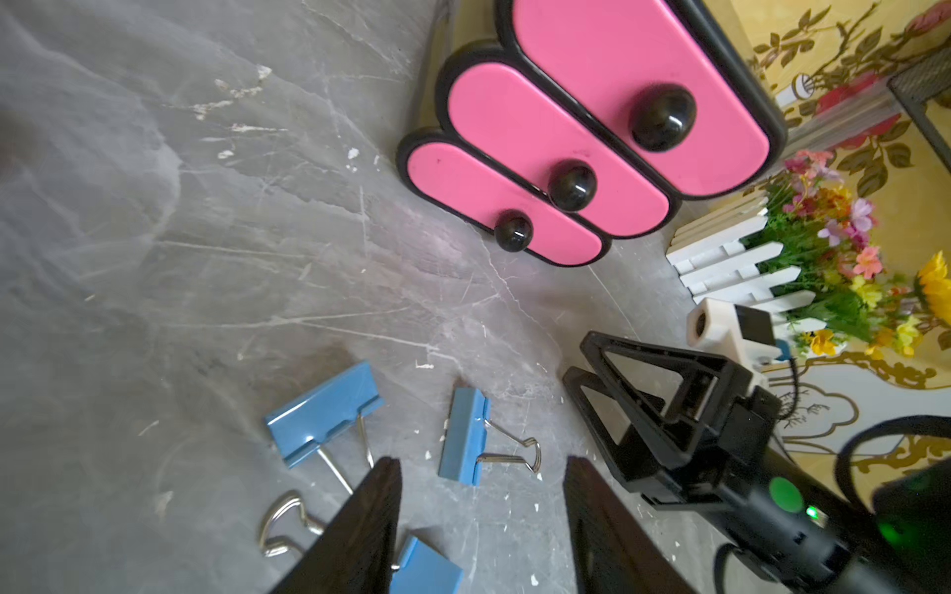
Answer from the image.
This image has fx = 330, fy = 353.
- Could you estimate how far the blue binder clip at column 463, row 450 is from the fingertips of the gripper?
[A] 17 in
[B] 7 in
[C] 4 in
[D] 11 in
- [C]
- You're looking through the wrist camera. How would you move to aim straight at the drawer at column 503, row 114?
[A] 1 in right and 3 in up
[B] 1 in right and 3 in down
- [A]
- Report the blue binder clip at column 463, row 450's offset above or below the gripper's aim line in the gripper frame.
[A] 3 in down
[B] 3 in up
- [A]
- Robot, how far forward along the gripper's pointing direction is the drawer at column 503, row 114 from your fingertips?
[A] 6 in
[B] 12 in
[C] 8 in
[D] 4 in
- [A]
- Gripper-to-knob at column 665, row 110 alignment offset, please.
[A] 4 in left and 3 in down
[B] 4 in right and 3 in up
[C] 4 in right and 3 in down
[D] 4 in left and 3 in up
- [B]
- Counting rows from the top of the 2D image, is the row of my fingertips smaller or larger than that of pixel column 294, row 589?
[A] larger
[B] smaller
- [B]
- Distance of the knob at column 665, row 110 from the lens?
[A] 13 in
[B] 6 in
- [B]
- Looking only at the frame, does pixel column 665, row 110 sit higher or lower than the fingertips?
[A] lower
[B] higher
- [B]
